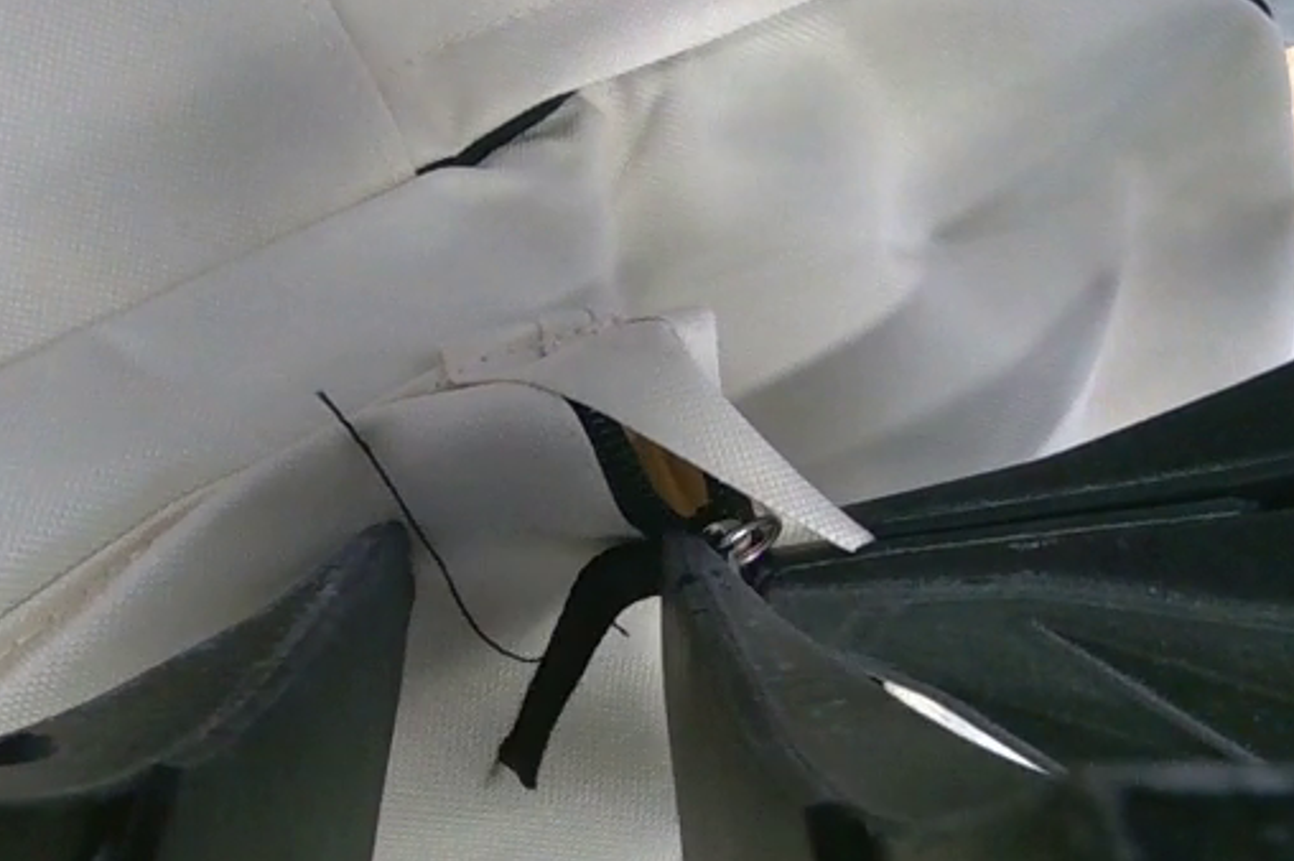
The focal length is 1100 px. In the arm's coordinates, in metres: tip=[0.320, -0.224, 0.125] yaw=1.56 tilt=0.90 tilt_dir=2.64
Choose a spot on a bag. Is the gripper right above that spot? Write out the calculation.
Bag: at (696, 151)
Where the gripper would land: (495, 537)
Offset right in the image ≈ 0.045 m
Offset up in the image ≈ 0.059 m
Image right, in the arm's axes = (cos(yaw), sin(yaw)) = (cos(1.56), sin(1.56)) = (0.011, 1.000)
Image up, in the arm's axes = (-sin(yaw), cos(yaw)) = (-1.000, 0.011)
Move = offset right · image right + offset up · image up = 0.045 · (0.011, 1.000) + 0.059 · (-1.000, 0.011) = (-0.059, 0.046) m
Goal = tip + move = (0.320, -0.224) + (-0.059, 0.046) = (0.261, -0.178) m
Length of the move = √((-0.059)² + 0.046²) = 0.075 m
Lined up (within 0.02 m)? 0.075 ≥ 0.02, so no
